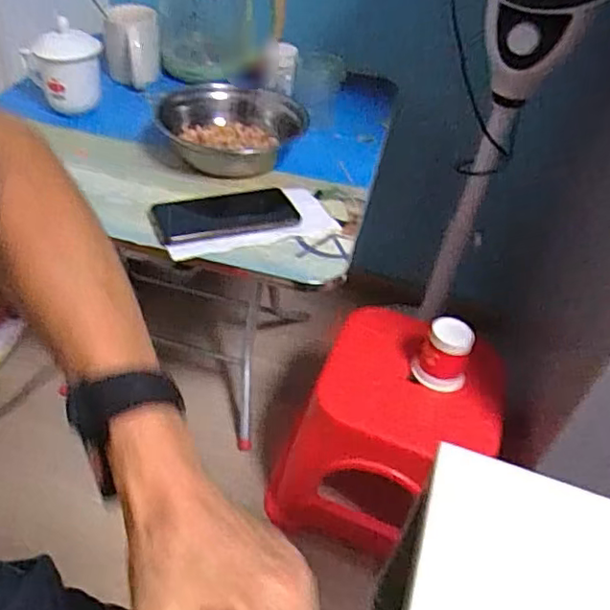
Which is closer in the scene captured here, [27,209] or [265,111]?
[27,209]

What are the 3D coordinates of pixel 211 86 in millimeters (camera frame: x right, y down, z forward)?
(-130, -304, 799)

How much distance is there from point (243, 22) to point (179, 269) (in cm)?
46.2

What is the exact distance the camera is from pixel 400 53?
92.9 centimetres

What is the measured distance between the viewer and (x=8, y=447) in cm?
97.0

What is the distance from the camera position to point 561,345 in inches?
43.56

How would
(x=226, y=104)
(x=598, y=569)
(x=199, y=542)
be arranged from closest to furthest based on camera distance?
(x=199, y=542)
(x=598, y=569)
(x=226, y=104)

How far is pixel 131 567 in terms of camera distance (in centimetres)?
26.6

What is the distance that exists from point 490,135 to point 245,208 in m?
0.401

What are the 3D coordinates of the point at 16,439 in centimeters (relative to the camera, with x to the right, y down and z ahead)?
(-49.4, 23.1, 97.3)

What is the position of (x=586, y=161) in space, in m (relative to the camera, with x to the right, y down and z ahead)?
(0.418, -0.216, 0.921)

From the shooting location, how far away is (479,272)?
1109mm

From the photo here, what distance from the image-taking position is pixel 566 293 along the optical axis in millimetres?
1075

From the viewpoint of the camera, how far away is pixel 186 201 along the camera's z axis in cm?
68.1

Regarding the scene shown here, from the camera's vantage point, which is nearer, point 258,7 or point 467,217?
point 258,7

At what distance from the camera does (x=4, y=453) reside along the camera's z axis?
38.09 inches

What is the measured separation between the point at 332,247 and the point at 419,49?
44.4 cm

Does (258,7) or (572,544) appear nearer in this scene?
(572,544)

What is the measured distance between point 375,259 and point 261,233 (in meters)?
0.555

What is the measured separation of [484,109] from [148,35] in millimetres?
488

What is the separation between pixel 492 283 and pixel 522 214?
154mm

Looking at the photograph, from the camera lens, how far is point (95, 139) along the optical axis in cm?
73.6

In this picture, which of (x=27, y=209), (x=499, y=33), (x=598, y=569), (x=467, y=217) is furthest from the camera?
(x=467, y=217)
